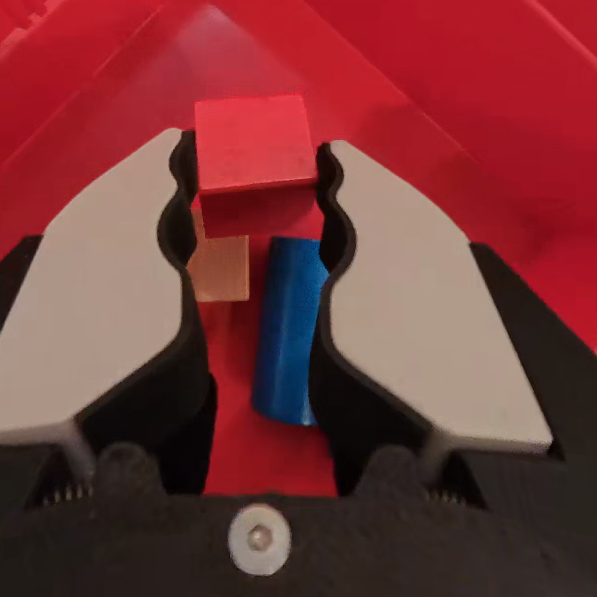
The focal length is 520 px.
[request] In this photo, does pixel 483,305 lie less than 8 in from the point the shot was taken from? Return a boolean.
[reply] True
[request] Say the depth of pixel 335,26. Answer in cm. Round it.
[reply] 19 cm
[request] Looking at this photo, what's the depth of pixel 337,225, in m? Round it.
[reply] 0.10 m
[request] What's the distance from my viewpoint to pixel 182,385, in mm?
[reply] 74 mm
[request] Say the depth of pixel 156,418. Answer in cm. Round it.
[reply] 7 cm
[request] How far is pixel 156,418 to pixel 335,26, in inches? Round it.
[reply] 7 in
